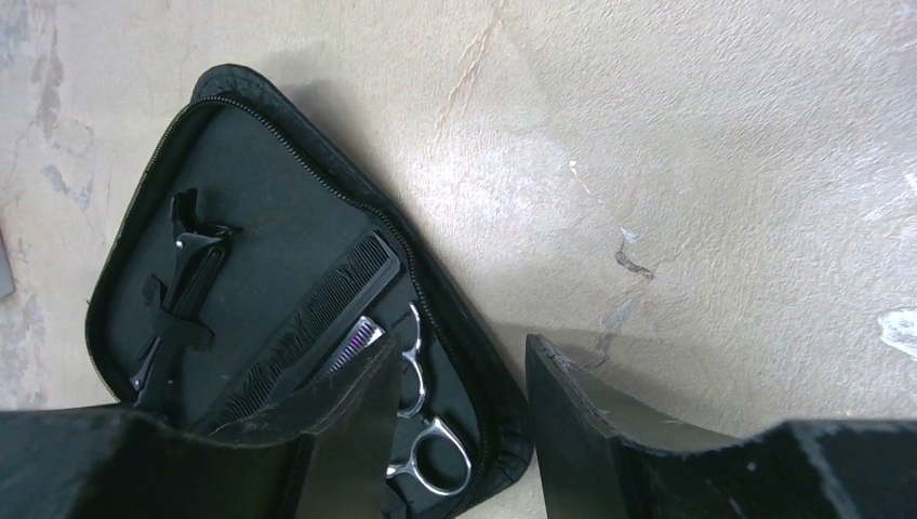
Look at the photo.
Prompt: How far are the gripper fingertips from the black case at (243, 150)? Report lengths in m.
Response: Approximately 0.131 m.

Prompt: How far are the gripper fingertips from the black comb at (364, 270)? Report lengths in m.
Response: Approximately 0.057 m.

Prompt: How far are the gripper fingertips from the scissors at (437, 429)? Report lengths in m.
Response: Approximately 0.043 m.

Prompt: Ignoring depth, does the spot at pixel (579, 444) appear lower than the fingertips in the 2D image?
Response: Yes.

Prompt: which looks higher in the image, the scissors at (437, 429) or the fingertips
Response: The fingertips.

